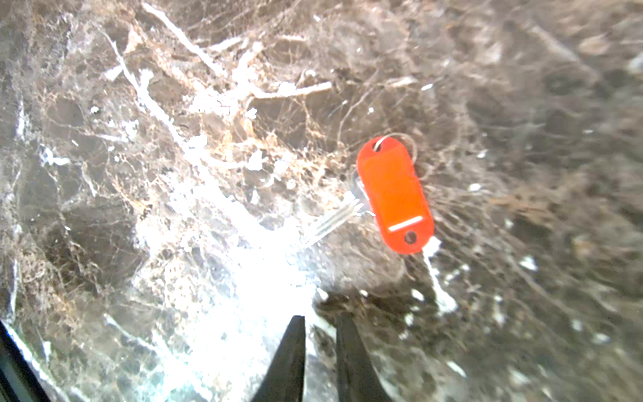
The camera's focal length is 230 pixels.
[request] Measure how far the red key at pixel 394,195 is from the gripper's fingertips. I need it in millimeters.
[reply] 61
